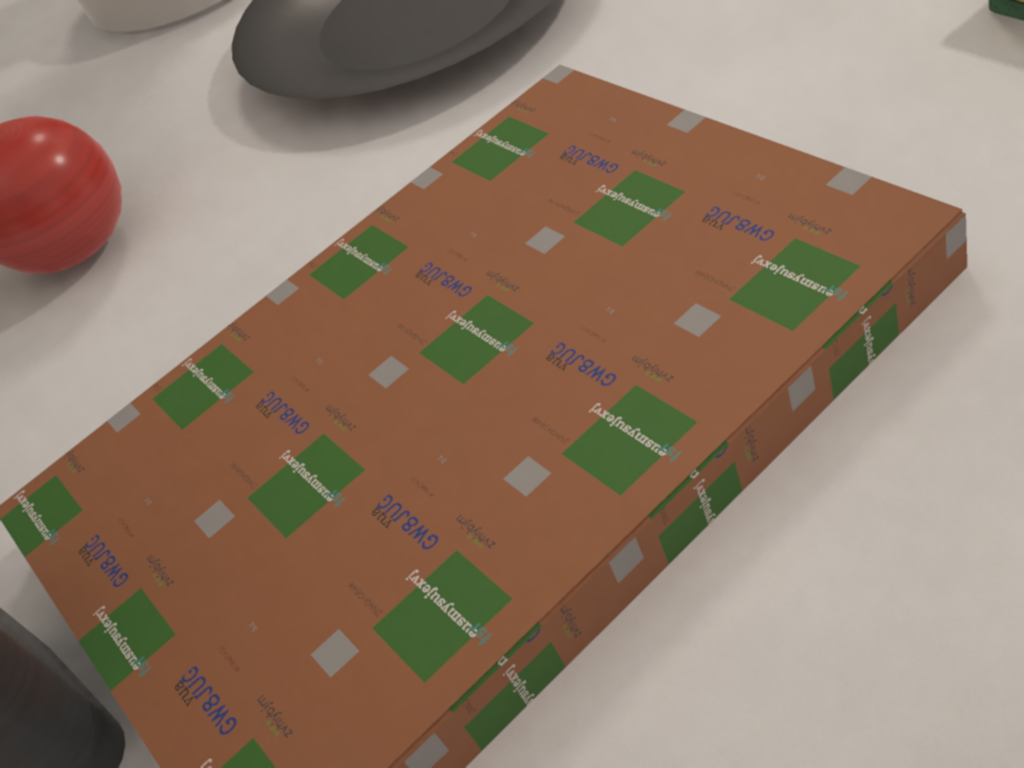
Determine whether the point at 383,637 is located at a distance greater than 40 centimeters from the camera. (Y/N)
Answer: N
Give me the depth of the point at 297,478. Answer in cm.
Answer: 30.1
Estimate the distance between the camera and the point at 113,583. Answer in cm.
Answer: 29.7
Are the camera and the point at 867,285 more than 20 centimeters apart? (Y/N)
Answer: Y
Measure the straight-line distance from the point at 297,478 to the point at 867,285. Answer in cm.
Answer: 15.6
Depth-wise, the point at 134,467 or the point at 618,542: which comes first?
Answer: point at 618,542
